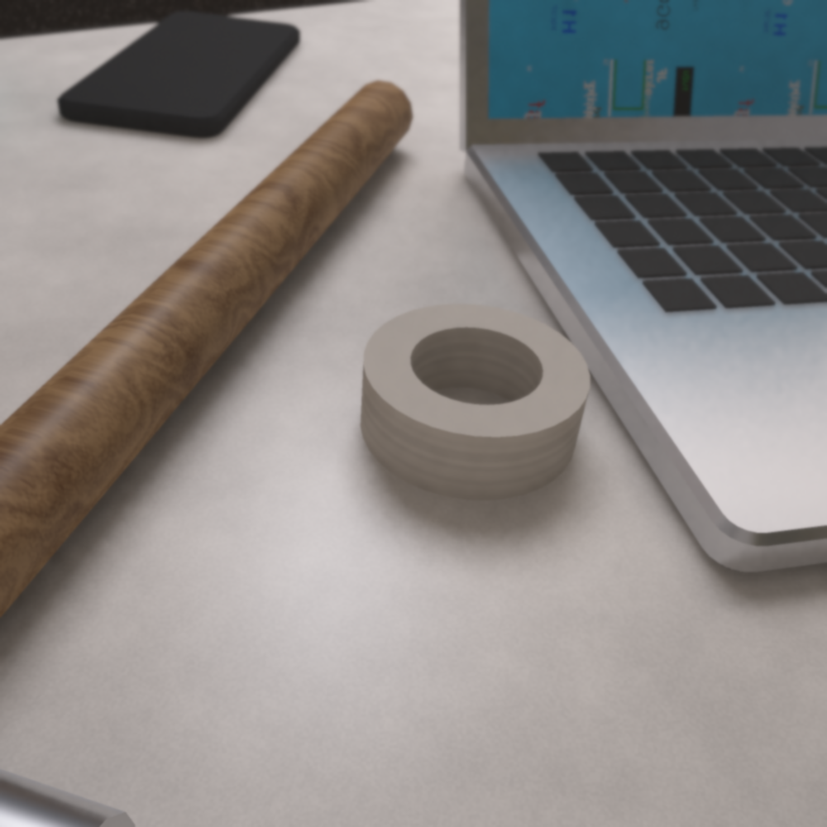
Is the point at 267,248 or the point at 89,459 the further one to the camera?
the point at 267,248

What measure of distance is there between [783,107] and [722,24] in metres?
0.044

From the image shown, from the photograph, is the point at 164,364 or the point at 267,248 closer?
the point at 164,364

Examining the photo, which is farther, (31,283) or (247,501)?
(31,283)

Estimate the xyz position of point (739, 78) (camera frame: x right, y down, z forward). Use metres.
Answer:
(0.130, -0.133, 0.359)

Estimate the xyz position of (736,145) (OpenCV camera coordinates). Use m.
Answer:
(0.129, -0.107, 0.362)

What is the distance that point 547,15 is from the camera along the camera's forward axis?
13.18 inches

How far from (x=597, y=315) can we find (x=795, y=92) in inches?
7.31

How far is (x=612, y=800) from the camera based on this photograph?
0.152m

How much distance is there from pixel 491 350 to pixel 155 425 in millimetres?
86

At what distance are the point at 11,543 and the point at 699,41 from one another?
31.2cm

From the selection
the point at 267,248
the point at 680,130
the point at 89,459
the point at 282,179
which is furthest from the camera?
the point at 680,130

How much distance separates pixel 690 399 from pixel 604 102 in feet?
0.562

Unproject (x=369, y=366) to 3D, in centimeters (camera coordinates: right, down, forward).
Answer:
(-1.0, -1.1, 21.2)

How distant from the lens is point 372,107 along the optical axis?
32.9 centimetres

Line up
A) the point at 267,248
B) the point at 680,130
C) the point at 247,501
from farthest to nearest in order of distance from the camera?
the point at 680,130, the point at 267,248, the point at 247,501

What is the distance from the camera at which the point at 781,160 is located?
351 millimetres

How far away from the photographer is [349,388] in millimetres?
237

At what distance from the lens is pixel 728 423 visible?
0.217 m

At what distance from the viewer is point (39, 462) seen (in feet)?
0.563

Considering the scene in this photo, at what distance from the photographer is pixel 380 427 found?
0.684 feet

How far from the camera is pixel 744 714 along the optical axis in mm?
167

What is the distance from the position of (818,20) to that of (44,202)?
304mm
